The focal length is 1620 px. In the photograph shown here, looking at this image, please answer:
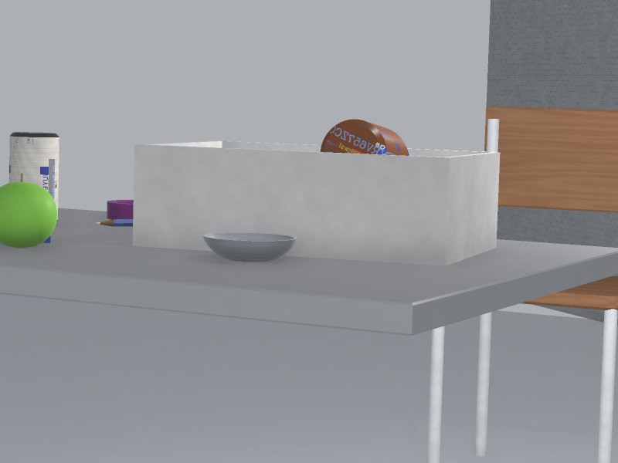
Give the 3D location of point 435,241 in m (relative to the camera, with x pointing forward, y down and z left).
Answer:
(1.790, 0.012, -0.140)

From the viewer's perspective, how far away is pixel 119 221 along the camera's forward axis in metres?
2.17

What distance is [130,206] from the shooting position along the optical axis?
2.27 meters

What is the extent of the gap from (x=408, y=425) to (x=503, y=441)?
11.09 inches

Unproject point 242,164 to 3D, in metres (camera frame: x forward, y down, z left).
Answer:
(1.859, -0.077, 0.076)

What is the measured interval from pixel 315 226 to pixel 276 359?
3.48 metres

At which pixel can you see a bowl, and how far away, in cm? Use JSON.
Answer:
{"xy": [249, 248], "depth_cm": 174.2}

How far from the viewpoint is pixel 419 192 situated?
179.3 cm

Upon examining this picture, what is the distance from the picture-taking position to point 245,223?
1.86m

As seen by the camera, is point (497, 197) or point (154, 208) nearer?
point (154, 208)

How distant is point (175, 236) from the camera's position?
189.2cm

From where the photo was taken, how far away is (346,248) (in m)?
1.82

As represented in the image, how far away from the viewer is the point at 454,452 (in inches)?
156.24

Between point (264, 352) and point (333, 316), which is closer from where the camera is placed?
point (333, 316)

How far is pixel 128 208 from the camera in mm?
2271

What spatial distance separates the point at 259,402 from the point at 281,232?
8.965 feet

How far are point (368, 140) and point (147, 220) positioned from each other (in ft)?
0.90

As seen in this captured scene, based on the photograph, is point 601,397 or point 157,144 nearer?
point 157,144
